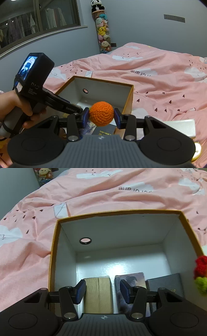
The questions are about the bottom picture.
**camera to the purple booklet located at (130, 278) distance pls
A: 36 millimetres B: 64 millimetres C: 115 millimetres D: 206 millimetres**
D: 206 millimetres

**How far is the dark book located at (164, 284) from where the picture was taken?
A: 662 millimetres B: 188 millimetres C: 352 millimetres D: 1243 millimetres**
B: 188 millimetres

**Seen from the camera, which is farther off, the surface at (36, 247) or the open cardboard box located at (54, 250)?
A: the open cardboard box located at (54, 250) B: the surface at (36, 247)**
B: the surface at (36, 247)

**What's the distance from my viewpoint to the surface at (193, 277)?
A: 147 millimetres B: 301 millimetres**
A: 147 millimetres

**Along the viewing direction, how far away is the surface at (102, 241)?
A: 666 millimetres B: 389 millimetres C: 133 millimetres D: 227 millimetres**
D: 227 millimetres

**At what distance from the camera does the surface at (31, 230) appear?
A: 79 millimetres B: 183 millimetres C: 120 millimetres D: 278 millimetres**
D: 278 millimetres

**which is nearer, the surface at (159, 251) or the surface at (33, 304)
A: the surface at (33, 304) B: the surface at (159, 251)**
A: the surface at (33, 304)

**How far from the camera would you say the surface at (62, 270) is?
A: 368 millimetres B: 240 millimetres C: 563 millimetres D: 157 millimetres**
D: 157 millimetres

